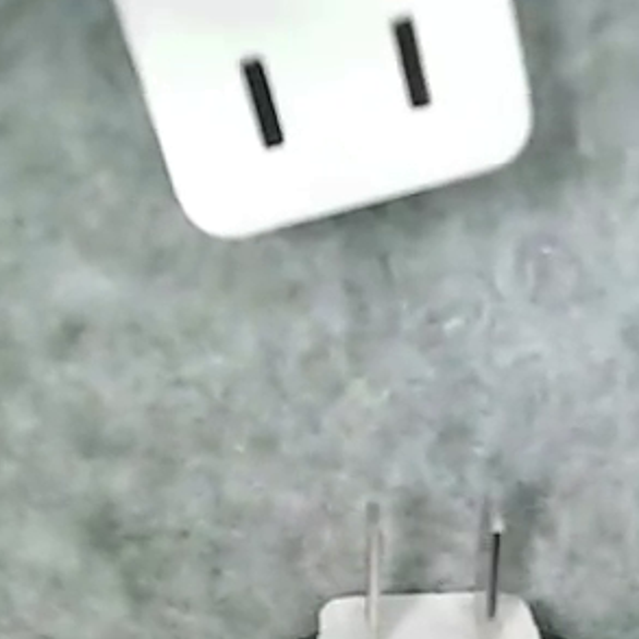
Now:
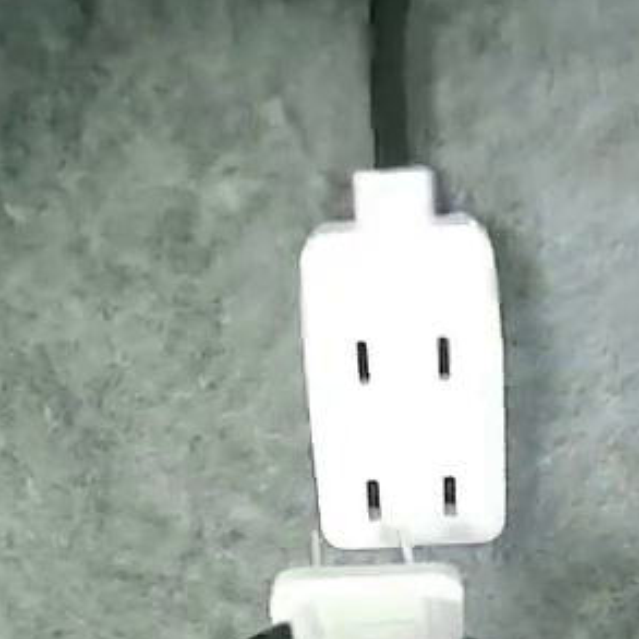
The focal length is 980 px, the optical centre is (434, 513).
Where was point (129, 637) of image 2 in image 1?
out of view
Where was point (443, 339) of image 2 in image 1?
out of view
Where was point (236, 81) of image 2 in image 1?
out of view
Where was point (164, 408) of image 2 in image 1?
out of view
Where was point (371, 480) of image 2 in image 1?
[253, 73]
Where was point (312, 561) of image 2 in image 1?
[217, 356]
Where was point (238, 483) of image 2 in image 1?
[49, 224]
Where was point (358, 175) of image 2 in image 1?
out of view
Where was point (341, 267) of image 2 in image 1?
out of view
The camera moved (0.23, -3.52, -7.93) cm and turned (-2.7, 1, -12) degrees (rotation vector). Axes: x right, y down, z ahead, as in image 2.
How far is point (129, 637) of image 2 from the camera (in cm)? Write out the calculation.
Match in image 1: out of view, so can't triangulate
Estimated depth ≈ 18.8 cm
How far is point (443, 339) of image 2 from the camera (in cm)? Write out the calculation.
Match in image 1: out of view, so can't triangulate
Estimated depth ≈ 14.5 cm
